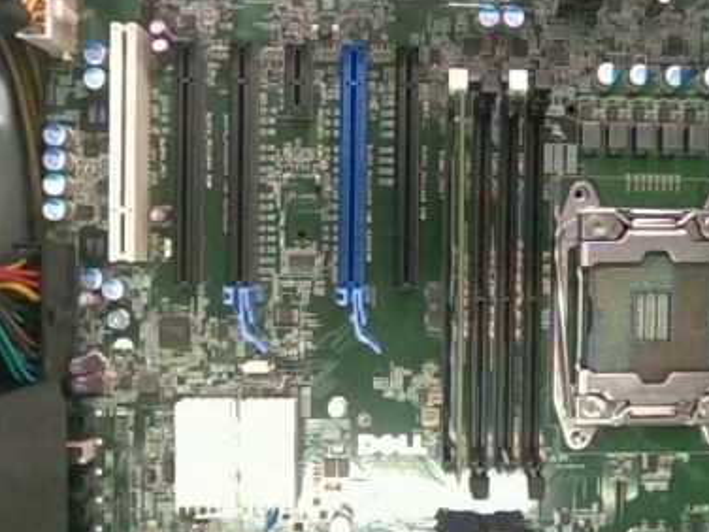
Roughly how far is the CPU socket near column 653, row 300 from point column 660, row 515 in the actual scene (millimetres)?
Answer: 86 millimetres
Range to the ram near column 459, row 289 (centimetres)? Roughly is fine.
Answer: 28 centimetres
